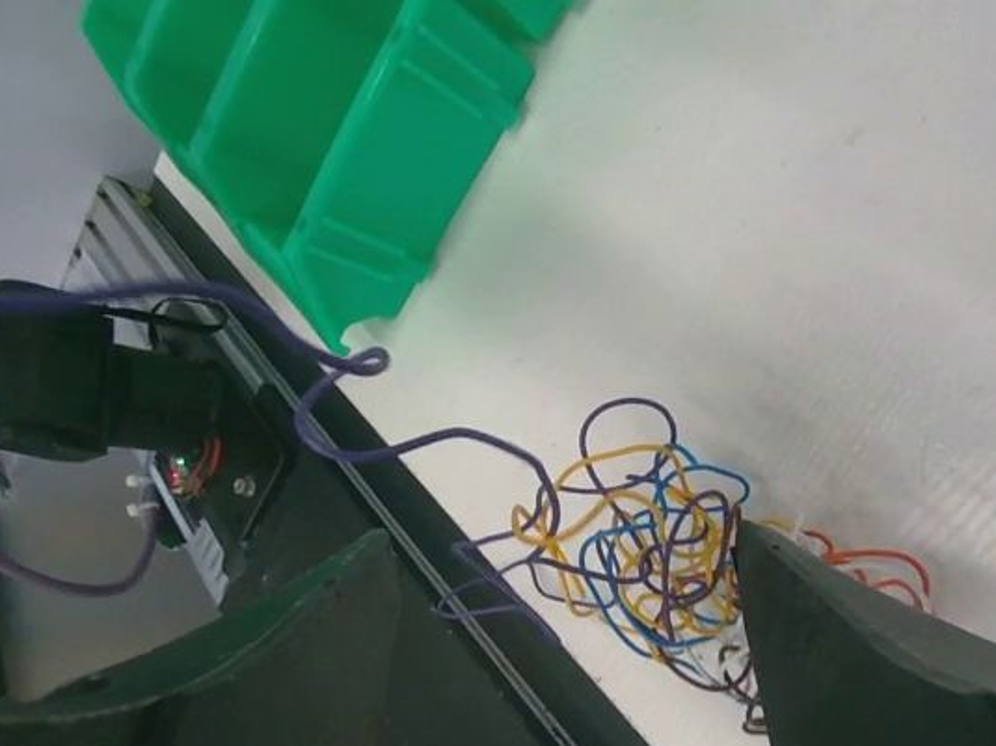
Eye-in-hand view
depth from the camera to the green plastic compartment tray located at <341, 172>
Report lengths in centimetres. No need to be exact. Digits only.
31
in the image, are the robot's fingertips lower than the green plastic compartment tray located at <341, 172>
yes
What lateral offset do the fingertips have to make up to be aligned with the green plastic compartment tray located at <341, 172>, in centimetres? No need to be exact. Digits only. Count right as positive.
-10
